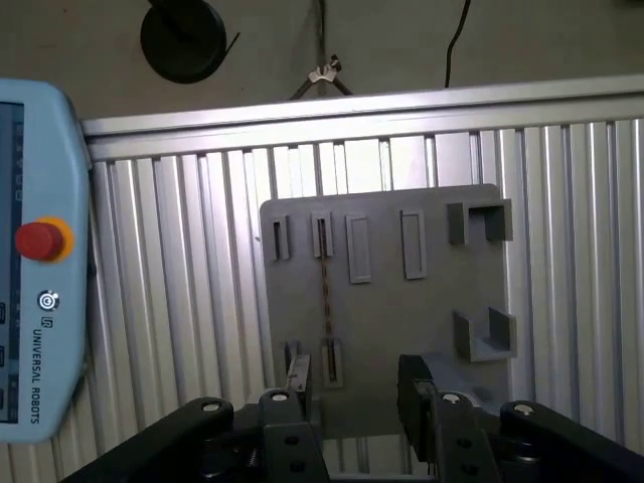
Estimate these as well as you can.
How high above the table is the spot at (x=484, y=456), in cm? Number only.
26.7
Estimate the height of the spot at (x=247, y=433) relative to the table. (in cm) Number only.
24.5
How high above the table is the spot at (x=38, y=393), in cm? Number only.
3.2
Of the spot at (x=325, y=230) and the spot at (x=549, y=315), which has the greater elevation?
spot at (x=325, y=230)
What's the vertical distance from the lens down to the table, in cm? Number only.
34.7
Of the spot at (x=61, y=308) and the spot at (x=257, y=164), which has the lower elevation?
spot at (x=257, y=164)
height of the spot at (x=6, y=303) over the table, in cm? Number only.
2.8
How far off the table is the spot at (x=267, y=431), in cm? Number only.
25.5
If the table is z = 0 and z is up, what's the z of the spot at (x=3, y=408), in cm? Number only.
2.8
